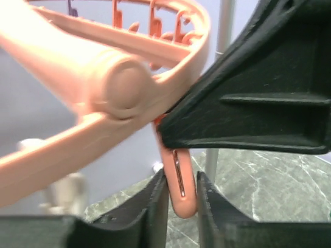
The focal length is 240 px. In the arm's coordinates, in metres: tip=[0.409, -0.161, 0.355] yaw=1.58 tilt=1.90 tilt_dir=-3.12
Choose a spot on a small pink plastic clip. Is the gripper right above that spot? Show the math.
Small pink plastic clip: pixel (182, 194)
Spot straight below the gripper: (184, 175)
Offset right in the picture ≈ 0.000 m
Offset up in the picture ≈ -0.026 m
Picture right, in the arm's axes = (cos(yaw), sin(yaw)) = (cos(1.58), sin(1.58)) = (-0.009, 1.000)
Picture up, in the arm's axes = (-sin(yaw), cos(yaw)) = (-1.000, -0.009)
Move = offset right × picture right + offset up × picture up = 0.000 × (-0.009, 1.000) + (-0.026) × (-1.000, -0.009) = (0.026, 0.000) m
New position = tip + move = (0.409, -0.161) + (0.026, 0.000) = (0.435, -0.161) m
Distance to move = √(0.026² + 0.000²) = 0.026 m
Lined up (within 0.02 m)? 0.026 ≥ 0.02, so no
